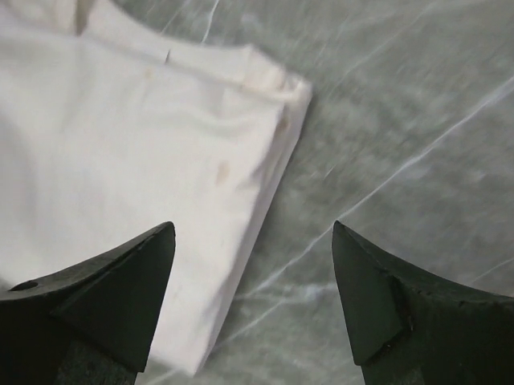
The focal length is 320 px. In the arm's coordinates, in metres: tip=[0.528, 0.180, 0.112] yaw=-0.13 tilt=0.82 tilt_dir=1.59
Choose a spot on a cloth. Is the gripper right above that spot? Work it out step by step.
Cloth: pixel (136, 128)
Where the gripper would land: (277, 206)
Offset right in the picture ≈ -0.104 m
Offset up in the picture ≈ 0.060 m
Picture right, in the arm's axes = (cos(yaw), sin(yaw)) = (cos(-0.13), sin(-0.13)) = (0.992, -0.130)
Picture up, in the arm's axes = (-sin(yaw), cos(yaw)) = (0.130, 0.992)
Move = offset right · picture right + offset up · picture up = -0.104 · (0.992, -0.130) + 0.060 · (0.130, 0.992) = (-0.095, 0.073) m
Goal = tip + move = (0.528, 0.180) + (-0.095, 0.073) = (0.433, 0.253) m
Distance to move = √((-0.095)² + 0.073²) = 0.120 m
Lined up (within 0.02 m)? 0.120 ≥ 0.02, so no
